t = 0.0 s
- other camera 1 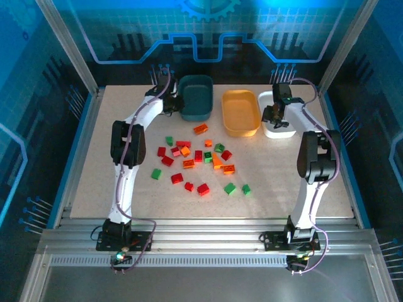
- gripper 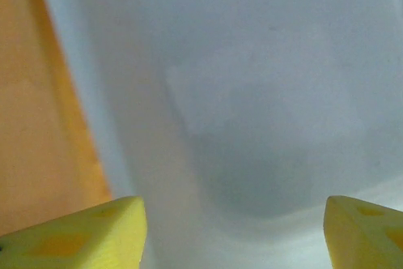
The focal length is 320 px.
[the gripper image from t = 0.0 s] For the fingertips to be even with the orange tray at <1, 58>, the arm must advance 0.098 m.
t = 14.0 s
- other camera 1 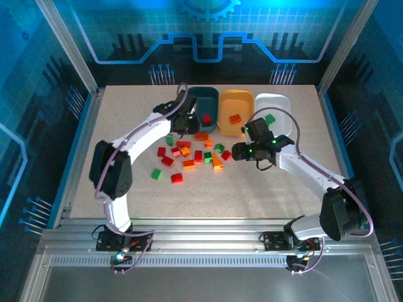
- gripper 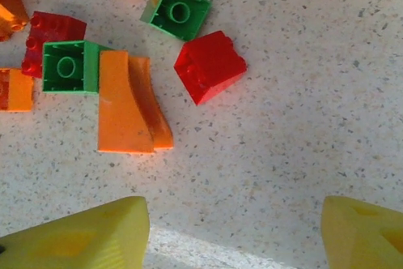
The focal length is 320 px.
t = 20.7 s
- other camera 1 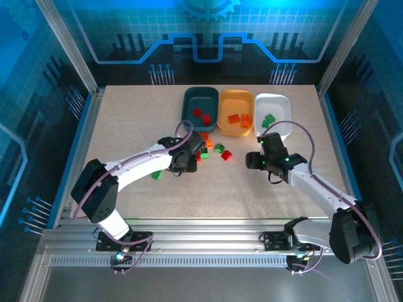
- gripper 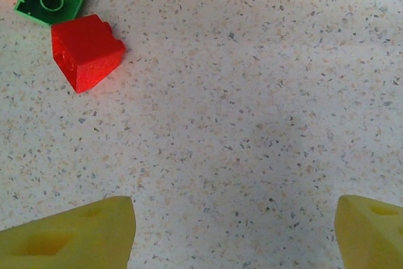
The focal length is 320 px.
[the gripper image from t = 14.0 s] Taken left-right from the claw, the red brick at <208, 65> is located 0.014 m left.
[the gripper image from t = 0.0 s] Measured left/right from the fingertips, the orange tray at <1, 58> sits 0.130 m left.
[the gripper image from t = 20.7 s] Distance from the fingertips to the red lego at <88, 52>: 0.136 m.
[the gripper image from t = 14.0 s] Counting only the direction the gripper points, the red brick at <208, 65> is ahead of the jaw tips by 0.109 m.
